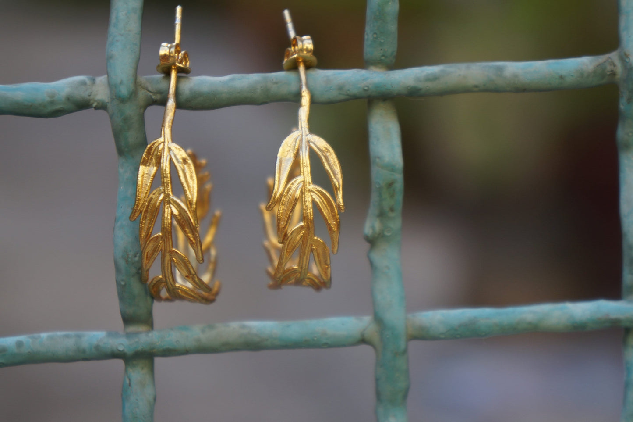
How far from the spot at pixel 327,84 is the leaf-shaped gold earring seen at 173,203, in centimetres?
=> Around 2.8 centimetres, point to point.
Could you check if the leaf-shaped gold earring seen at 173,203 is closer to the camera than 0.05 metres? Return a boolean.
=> False
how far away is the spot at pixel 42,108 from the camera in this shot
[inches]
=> Approximately 4.7 inches.
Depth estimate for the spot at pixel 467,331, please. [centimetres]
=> Its depth is about 12.5 centimetres.
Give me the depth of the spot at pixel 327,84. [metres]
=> About 0.122 metres from the camera.
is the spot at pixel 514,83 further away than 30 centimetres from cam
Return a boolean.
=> False
